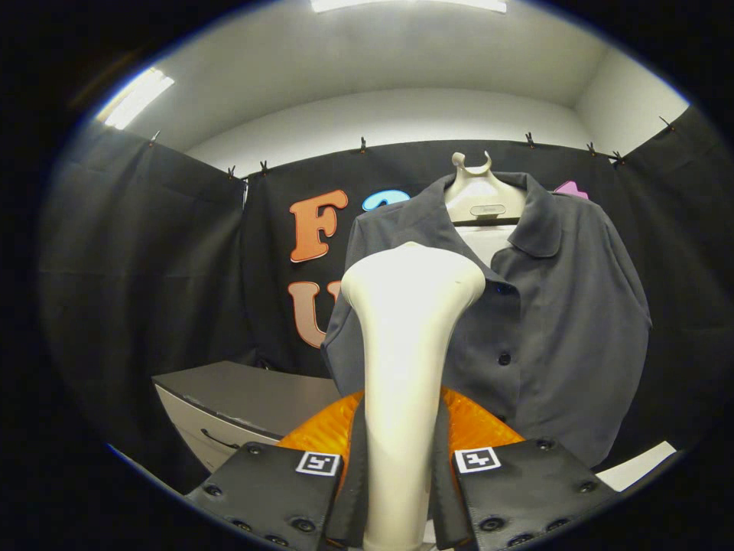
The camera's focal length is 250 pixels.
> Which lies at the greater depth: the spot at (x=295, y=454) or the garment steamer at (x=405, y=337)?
garment steamer at (x=405, y=337)
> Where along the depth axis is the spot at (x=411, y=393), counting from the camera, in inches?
4.0
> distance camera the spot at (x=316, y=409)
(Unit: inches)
16.3
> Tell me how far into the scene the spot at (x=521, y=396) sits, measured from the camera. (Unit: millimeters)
226
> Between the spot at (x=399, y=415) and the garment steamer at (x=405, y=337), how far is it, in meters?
0.044
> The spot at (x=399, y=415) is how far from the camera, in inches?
3.7
